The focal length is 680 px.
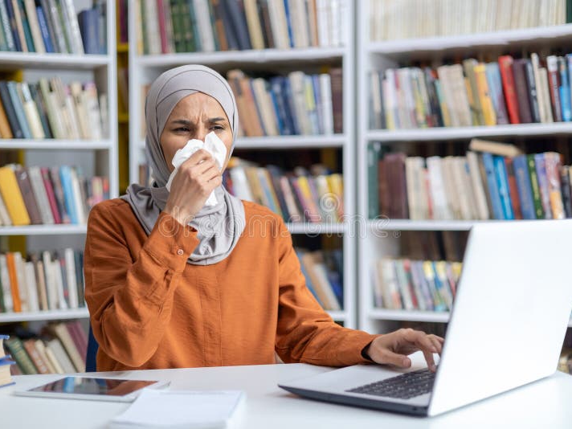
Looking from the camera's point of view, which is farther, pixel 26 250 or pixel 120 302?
pixel 26 250

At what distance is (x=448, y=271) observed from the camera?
2.69m

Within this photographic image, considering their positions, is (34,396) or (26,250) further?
(26,250)

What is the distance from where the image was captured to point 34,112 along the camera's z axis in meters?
2.79

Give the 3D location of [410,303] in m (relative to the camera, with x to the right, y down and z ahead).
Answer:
(0.50, 0.36, 2.74)

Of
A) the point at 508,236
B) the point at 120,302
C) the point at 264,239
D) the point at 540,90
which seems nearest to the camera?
the point at 508,236

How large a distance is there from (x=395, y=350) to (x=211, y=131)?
25.6 inches

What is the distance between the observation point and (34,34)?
2.77 meters

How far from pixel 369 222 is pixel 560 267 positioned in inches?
66.0

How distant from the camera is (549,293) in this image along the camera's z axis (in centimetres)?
106

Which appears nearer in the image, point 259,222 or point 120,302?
point 120,302

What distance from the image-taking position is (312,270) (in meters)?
2.82

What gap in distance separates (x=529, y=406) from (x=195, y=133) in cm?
90

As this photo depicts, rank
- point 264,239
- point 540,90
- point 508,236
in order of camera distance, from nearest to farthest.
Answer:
point 508,236
point 264,239
point 540,90

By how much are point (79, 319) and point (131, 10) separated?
1.34 m

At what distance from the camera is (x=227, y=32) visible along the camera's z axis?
2.82 m

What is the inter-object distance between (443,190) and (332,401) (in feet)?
5.92

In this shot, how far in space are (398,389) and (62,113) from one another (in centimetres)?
219

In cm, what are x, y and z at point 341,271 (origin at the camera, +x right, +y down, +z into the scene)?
(23, 24, 284)

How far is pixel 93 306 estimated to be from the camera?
1.35 m

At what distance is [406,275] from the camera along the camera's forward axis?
275 cm

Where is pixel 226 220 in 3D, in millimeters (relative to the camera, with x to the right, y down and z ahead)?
(-141, 14, 1625)

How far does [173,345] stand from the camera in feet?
4.79
